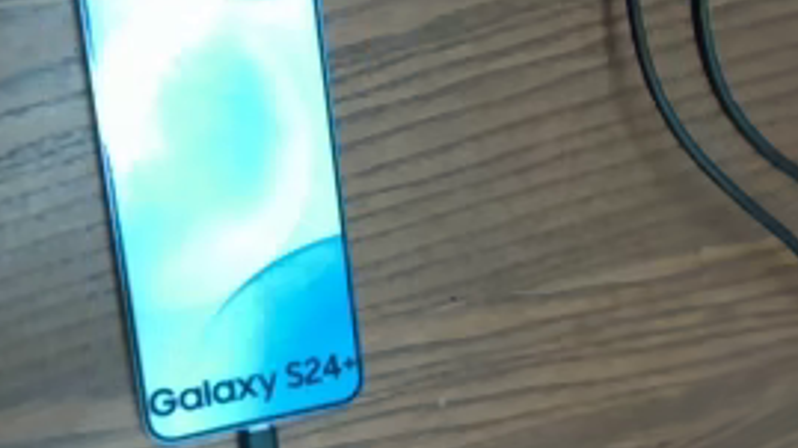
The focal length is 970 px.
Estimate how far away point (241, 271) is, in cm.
30.9
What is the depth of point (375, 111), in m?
0.328
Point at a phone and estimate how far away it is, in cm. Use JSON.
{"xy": [200, 4], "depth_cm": 29.7}
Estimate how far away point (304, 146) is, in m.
0.312
